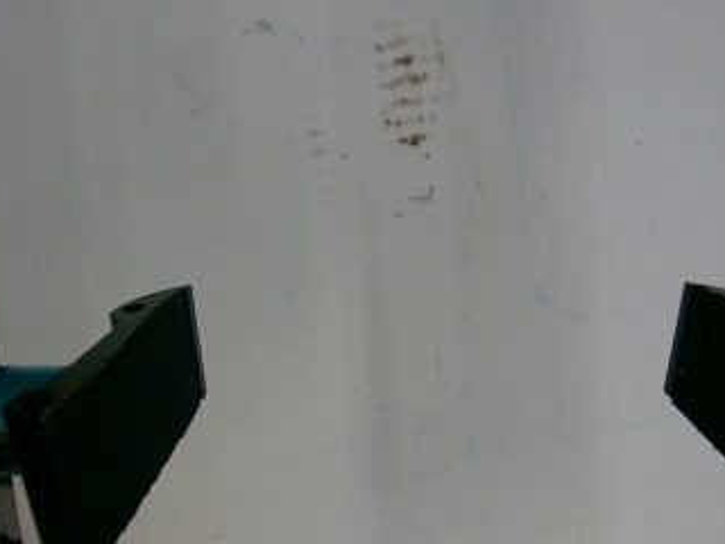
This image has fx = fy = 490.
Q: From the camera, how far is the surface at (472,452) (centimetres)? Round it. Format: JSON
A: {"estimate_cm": 29}
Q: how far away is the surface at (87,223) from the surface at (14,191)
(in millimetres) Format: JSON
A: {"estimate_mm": 40}
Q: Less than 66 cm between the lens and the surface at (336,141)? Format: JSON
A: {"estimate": true}
